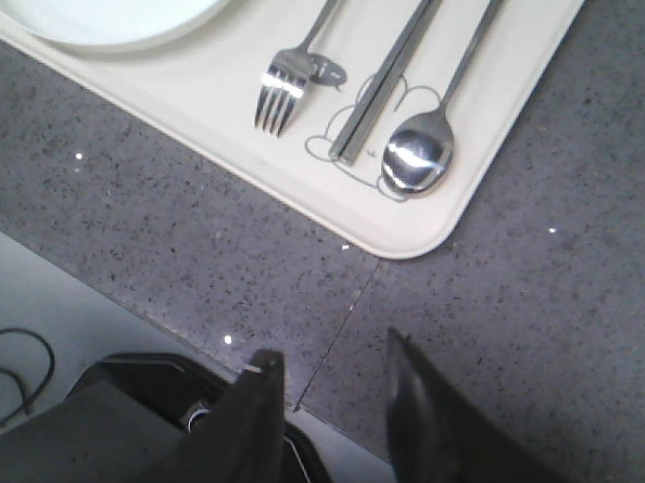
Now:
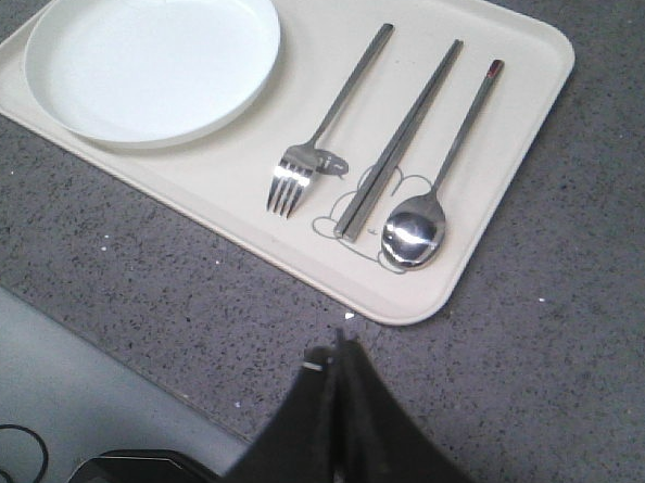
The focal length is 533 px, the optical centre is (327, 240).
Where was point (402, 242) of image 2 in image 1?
[404, 166]
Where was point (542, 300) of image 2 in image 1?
[553, 230]
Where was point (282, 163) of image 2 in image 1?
[271, 70]
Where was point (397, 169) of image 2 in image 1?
[402, 79]
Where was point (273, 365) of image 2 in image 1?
[264, 299]
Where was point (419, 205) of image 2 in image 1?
[425, 123]
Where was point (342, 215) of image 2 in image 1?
[339, 134]
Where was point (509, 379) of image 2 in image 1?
[512, 315]
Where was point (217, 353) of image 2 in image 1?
[205, 286]
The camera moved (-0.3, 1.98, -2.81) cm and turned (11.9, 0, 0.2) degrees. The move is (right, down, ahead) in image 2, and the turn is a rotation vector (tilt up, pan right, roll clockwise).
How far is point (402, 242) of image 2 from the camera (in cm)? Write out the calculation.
Same point in image 1: (404, 166)
Lens distortion: small
Without the rotation = (404, 166) rotated by (-11.9, 0, -0.2) degrees = (403, 277)
Disparity in y = 277 - 242 = 35 px
Pixels from centre = 277 - 240 = 37 px
Depth = (focal length · move down - pixels from centre · move ahead) / disparity = (533 · 1.98 - 37 · (-2.81)) / 35 = (1055.34 - (-103.97)) / 35 = 1159.31 / 35 = 33.1 cm
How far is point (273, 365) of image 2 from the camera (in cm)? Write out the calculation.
Same point in image 1: (264, 299)
Lens distortion: small
Without the rotation = (264, 299) rotated by (-11.9, 0, -0.2) degrees = (261, 416)
Disparity in y = 416 - 365 = 51 px
Pixels from centre = 416 - 240 = 176 px
Depth = (focal length · move down - pixels from centre · move ahead) / disparity = (533 · 1.98 - 176 · (-2.81)) / 51 = (1055.34 - (-494.56)) / 51 = 1549.9 / 51 = 30.4 cm
